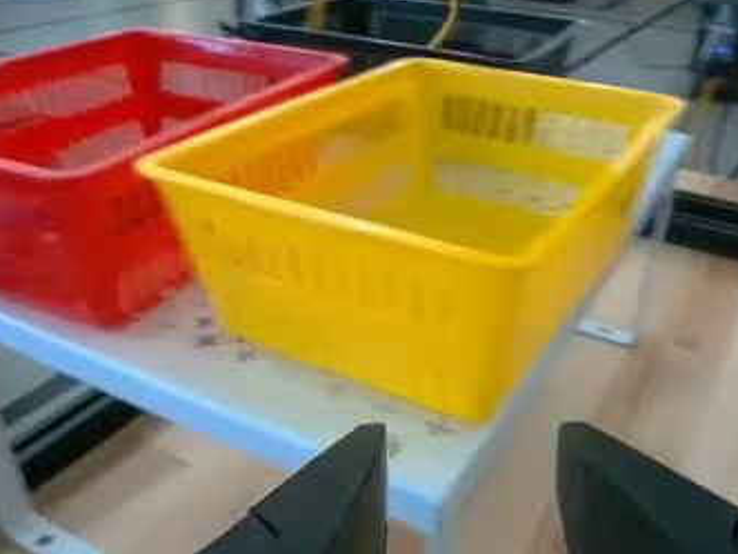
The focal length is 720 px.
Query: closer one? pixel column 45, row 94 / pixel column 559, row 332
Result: pixel column 559, row 332
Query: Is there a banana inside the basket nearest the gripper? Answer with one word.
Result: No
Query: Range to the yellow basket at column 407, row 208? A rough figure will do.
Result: approximately 30 cm
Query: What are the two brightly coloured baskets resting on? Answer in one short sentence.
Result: They are resting on a white shelf-like stand.
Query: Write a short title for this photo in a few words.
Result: Plastic baskets before a robot gripper
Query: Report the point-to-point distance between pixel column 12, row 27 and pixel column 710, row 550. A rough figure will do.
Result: approximately 440 cm
